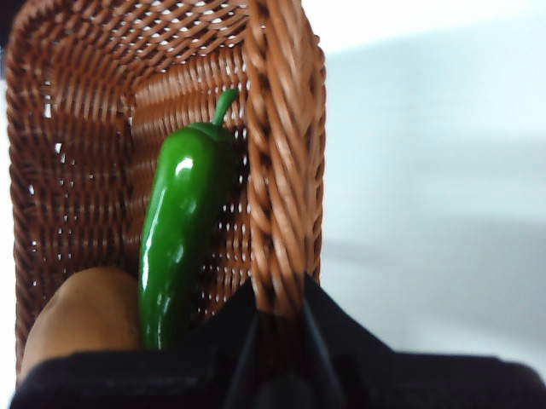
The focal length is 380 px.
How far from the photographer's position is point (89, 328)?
0.168 metres

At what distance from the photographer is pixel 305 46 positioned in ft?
0.373

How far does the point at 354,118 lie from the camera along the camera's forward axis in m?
0.307

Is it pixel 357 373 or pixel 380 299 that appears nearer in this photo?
pixel 357 373

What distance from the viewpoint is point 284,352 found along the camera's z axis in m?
0.105

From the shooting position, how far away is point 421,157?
10.65 inches

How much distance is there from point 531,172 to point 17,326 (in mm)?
306

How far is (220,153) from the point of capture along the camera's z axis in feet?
0.579

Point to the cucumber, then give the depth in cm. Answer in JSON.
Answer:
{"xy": [179, 239], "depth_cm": 17.6}

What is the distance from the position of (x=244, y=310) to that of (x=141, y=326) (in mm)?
108

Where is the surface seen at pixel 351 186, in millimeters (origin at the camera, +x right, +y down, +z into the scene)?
(54, -13, 293)

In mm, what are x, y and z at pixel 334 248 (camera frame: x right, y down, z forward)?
(41, 34, 287)

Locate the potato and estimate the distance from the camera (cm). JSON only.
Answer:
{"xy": [82, 315], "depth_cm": 17.2}

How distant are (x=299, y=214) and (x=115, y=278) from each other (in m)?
0.133

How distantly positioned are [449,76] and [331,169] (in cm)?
10.7

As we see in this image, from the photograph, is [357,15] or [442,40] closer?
[442,40]

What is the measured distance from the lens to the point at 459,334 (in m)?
0.231

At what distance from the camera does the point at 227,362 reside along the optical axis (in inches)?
2.97

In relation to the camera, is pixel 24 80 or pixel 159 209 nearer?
pixel 159 209
